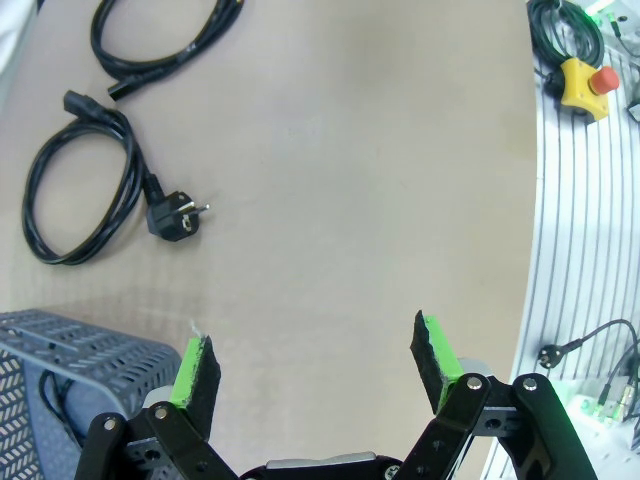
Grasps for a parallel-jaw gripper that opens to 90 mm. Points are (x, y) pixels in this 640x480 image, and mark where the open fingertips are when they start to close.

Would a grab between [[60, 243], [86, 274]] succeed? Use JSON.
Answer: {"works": false, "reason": "slips"}

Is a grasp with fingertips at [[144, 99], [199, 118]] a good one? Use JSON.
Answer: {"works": false, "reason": "misses"}

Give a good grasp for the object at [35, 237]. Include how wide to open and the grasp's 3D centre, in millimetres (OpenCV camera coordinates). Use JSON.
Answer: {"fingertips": [[105, 206], [134, 236]], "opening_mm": 42, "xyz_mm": [-180, -21, 289]}

